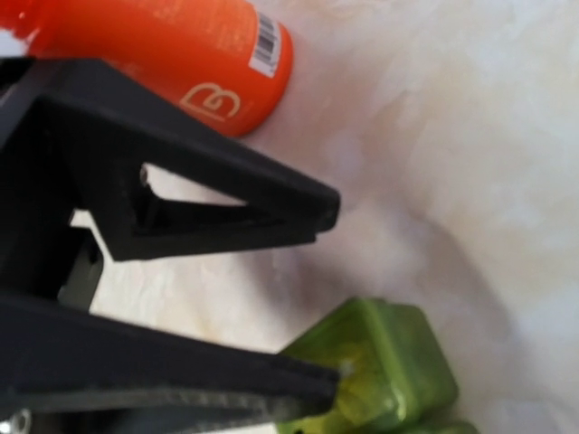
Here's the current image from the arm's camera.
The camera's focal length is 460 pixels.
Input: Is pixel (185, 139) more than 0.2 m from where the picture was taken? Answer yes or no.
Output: no
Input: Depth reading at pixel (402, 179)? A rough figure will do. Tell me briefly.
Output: Pixel (402, 179) sits 0.12 m from the camera.
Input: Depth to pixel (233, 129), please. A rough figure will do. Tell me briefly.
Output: Relative to the camera, pixel (233, 129) sits at a depth of 0.17 m.
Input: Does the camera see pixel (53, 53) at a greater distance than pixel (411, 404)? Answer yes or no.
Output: yes
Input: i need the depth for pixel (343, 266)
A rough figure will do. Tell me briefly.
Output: Seen from the camera, pixel (343, 266) lies at a depth of 0.13 m.
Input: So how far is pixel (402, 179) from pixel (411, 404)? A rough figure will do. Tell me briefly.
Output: The straight-line distance between pixel (402, 179) and pixel (411, 404) is 0.06 m.
